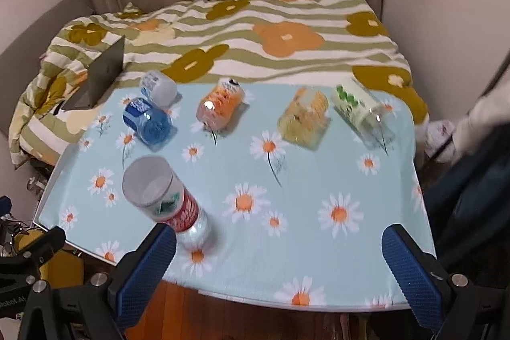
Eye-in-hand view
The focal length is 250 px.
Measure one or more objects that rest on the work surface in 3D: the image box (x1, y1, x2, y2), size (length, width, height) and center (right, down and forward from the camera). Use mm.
- clear plastic bottle: [331, 79, 390, 149], [114, 56, 62], [173, -88, 374] mm
- clear plastic bottle: [196, 78, 245, 131], [85, 51, 60], [-57, -108, 420] mm

